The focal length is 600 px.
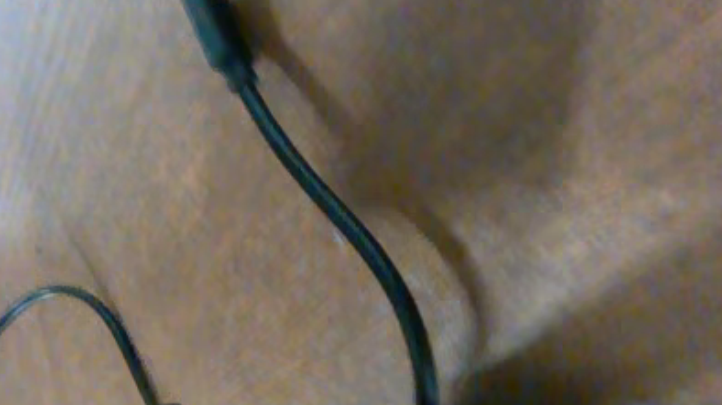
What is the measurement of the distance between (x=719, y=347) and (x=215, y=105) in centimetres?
10.2

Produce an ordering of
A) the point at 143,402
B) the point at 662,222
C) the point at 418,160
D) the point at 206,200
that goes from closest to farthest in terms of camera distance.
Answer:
the point at 662,222
the point at 418,160
the point at 206,200
the point at 143,402

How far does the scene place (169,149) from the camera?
0.148 m

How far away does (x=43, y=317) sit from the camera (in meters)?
0.255

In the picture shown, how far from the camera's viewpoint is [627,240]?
0.247 feet

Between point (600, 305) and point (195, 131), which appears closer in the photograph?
point (600, 305)

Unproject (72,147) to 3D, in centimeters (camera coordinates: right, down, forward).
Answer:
(-9.6, -1.8, 19.1)

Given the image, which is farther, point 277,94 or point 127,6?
point 127,6

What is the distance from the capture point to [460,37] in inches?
3.37

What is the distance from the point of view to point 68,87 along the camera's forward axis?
18.2 centimetres

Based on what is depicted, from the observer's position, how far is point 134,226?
0.170 meters

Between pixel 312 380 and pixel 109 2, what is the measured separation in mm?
111

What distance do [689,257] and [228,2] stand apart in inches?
3.60

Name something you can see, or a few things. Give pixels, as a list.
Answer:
- cable (347, 229)

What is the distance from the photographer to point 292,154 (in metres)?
0.108

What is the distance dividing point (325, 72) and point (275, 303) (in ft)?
0.173

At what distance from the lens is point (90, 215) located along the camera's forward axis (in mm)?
192

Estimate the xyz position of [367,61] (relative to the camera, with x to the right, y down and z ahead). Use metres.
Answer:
(0.001, -0.023, 0.098)
